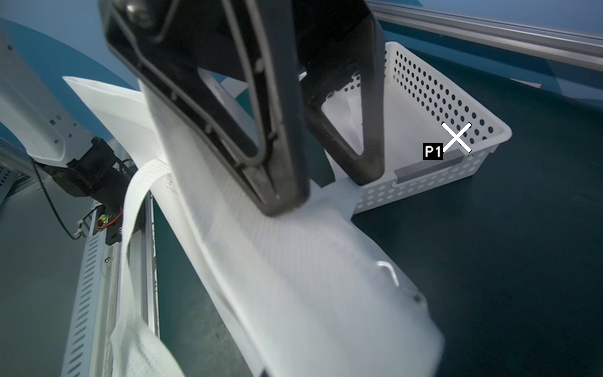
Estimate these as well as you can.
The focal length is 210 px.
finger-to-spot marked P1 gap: 36.2 centimeters
